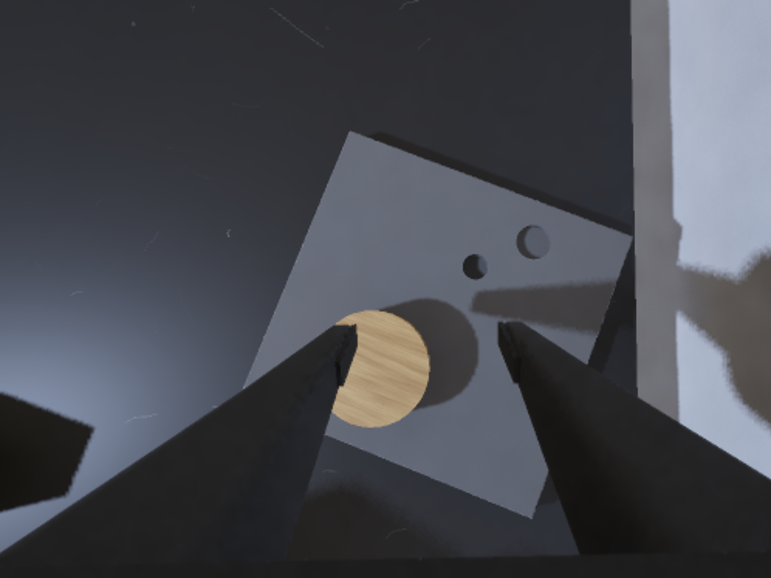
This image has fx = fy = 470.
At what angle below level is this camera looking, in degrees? 83
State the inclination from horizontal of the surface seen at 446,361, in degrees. 0
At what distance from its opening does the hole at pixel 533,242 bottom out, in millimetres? 4
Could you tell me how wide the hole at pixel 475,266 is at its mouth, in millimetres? 10
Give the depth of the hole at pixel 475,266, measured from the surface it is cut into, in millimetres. 6
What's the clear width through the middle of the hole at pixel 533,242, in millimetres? 14
